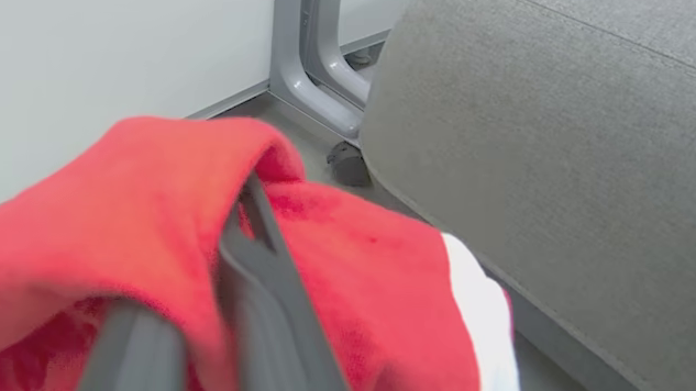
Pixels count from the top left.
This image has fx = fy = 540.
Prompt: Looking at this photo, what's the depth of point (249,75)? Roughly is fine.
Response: 70 centimetres.

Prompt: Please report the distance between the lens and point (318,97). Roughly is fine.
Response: 74 centimetres.

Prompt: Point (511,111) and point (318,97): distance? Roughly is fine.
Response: 35 centimetres.

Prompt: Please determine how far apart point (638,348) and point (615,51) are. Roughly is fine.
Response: 21 centimetres.

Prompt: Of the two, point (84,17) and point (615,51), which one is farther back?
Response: Point (84,17).

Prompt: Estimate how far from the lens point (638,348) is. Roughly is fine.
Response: 44 centimetres.

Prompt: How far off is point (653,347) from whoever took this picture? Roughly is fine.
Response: 43 centimetres.

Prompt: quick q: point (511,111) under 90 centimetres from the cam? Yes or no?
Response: Yes.

